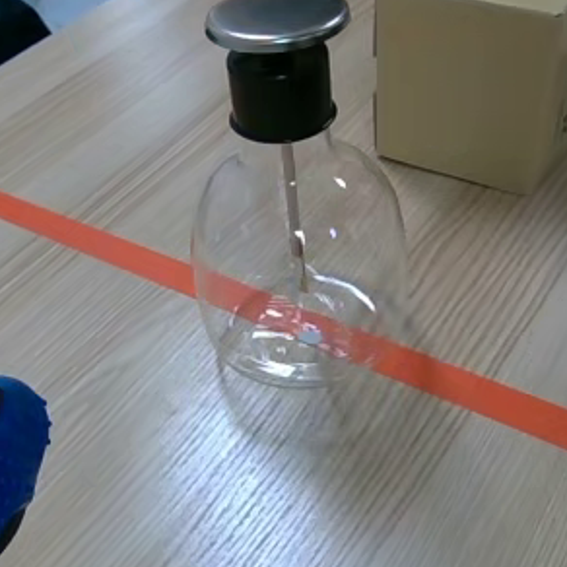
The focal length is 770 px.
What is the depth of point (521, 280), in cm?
38.0
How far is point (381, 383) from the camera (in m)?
0.346
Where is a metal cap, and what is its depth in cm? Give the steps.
Pixel: (276, 18)
Edge pixels: (205, 26), (348, 10)
Apparent size = √((348 - 205)² + (26 - 10)²) = 144 px
Physical size ≈ 4.8 cm
Distance from the camera = focal length × physical size / apparent size = 770 × 4.8 / 144 = 25.7 cm
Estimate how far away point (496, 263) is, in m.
0.390
